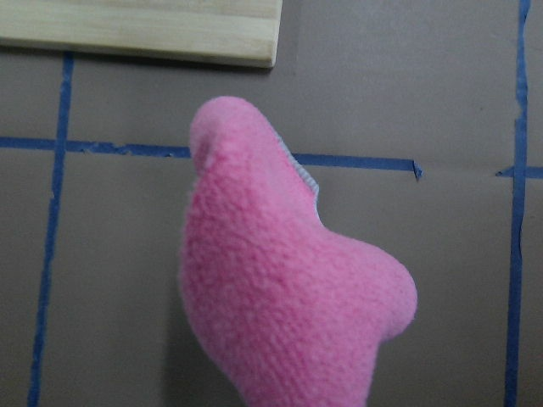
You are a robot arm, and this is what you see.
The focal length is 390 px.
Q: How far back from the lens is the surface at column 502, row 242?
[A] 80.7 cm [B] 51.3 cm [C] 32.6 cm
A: [C]
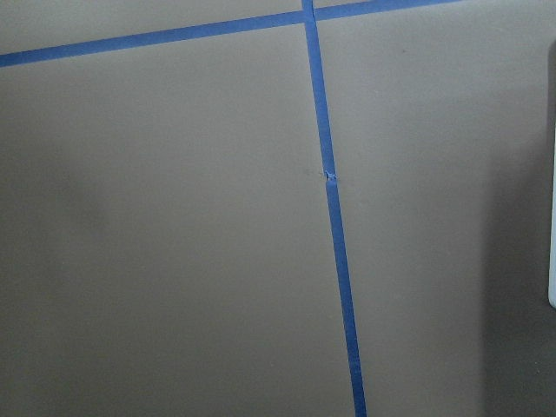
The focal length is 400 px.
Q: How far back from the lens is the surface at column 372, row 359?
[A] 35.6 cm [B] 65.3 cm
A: [A]
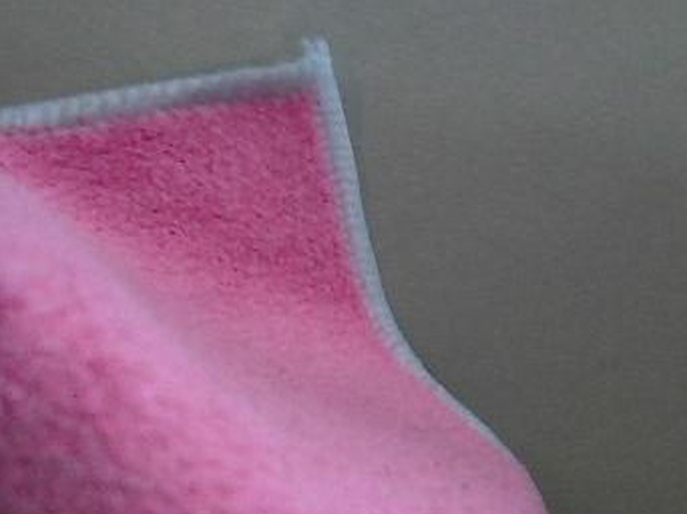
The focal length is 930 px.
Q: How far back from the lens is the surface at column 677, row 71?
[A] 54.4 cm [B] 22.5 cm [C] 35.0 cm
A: [B]
